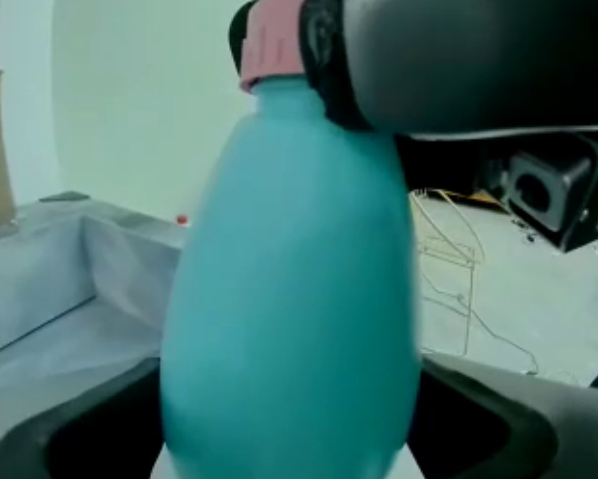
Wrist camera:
Give me the depth of the teal spray bottle seen at (292, 344). (Unit: millimeters) Roughly is fine. Number only.
Answer:
66
Give the 3D distance separating the teal spray bottle seen at (292, 344) and point (280, 344). (Unit: millimeters) Roughly is fine. Number only.
Answer:
3
Please identify which of point (280, 197) and point (126, 167) is nearest the camera.
Answer:
point (280, 197)
At what distance from the camera does point (272, 371) appear? (Unit: millimeters) Roughly is fine. Number only.
Answer:
67
What depth does the camera see point (62, 337) at? (Unit: millimeters) Roughly is fine. Number only.
Answer:
291
What's the z-distance of point (178, 49) from the camera? (Unit: millimeters) Roughly is fine. Number only.
Answer:
766
